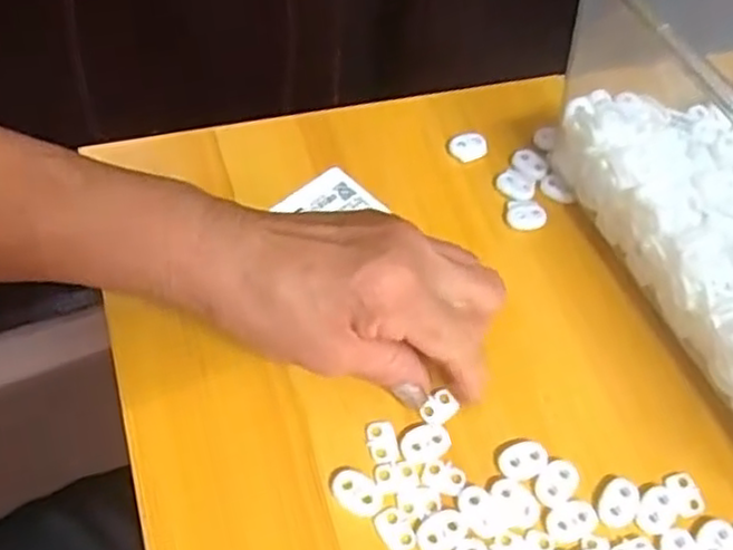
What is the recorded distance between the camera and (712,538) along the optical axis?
33.6 centimetres

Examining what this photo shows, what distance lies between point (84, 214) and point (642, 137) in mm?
272

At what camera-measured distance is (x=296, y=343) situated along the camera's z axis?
1.023ft

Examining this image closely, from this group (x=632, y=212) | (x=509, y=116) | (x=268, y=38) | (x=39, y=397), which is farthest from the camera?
(x=39, y=397)

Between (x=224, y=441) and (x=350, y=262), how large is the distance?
0.108m

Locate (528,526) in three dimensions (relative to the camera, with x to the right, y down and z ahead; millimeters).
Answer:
(69, 107, 331)

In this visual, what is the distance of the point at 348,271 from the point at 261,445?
0.327ft

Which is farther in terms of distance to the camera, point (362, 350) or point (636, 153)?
point (636, 153)

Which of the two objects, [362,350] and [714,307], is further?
[714,307]

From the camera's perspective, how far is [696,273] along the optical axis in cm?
35.7

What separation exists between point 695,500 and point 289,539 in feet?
0.594

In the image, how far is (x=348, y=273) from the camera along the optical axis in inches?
11.49

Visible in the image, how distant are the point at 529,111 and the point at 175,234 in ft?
0.889

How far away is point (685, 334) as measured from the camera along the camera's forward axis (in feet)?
1.222

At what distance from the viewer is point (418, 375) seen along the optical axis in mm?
347

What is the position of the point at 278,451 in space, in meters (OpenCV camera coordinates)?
(-0.039, 0.078, 0.341)

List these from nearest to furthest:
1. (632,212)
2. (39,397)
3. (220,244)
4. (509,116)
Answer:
(220,244) → (632,212) → (509,116) → (39,397)

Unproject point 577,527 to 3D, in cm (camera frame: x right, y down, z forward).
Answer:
(9.0, 10.8, 33.2)

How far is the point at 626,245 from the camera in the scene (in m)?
0.392

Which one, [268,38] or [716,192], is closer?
[716,192]

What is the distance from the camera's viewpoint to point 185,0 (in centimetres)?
69.6

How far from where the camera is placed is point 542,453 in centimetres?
34.9

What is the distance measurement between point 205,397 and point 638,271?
22.1cm
